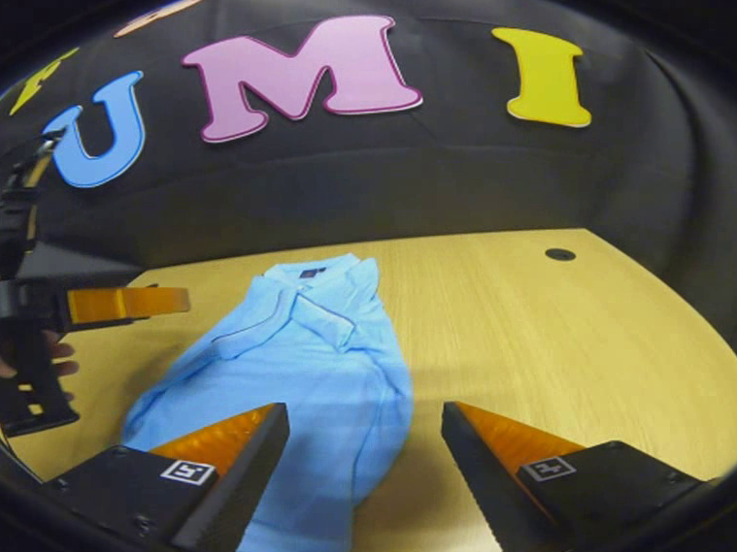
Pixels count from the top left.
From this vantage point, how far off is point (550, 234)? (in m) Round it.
About 0.56 m from the camera.
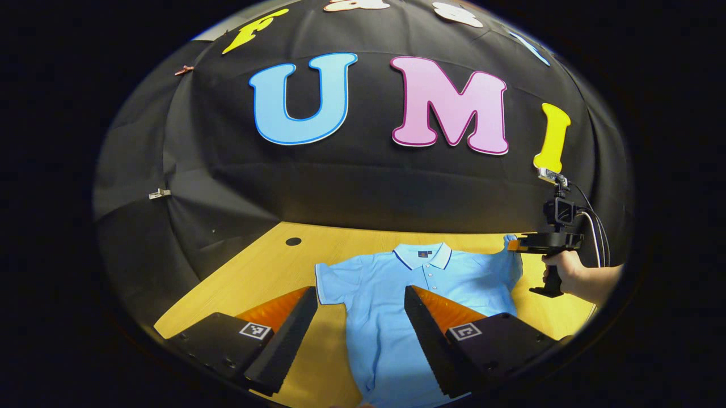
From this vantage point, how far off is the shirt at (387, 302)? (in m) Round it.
About 0.30 m from the camera.
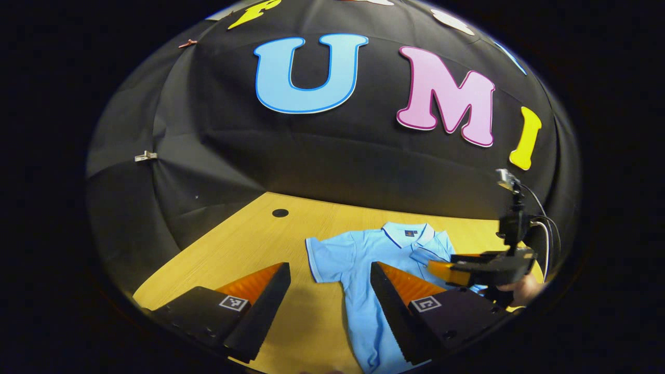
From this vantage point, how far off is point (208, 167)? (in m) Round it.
About 0.47 m from the camera.
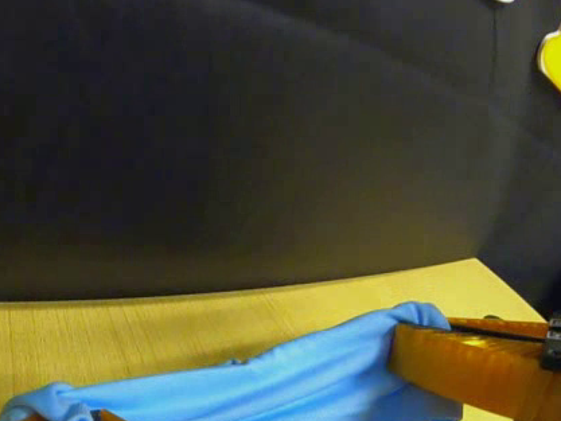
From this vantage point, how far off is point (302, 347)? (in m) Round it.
About 0.20 m from the camera.
